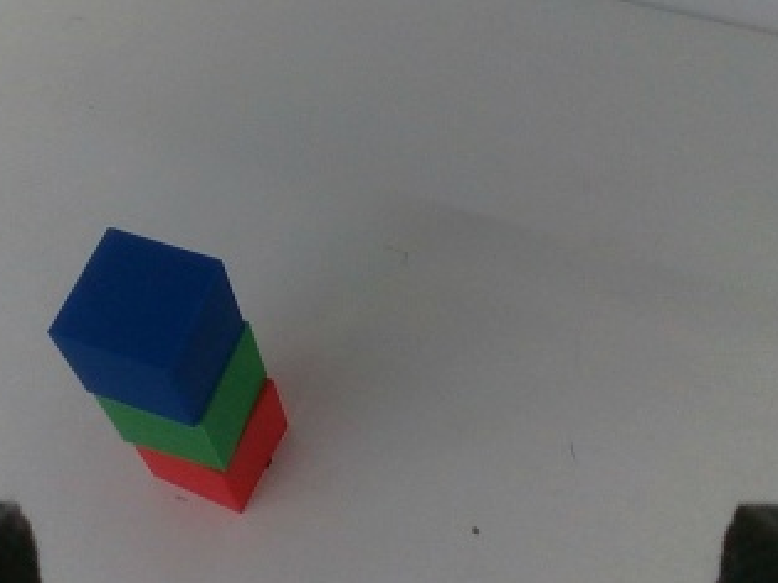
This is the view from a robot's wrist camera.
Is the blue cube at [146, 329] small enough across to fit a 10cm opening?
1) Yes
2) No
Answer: 1) Yes
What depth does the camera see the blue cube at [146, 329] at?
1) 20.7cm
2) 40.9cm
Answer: 2) 40.9cm
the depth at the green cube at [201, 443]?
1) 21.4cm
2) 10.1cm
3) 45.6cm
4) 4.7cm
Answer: 3) 45.6cm
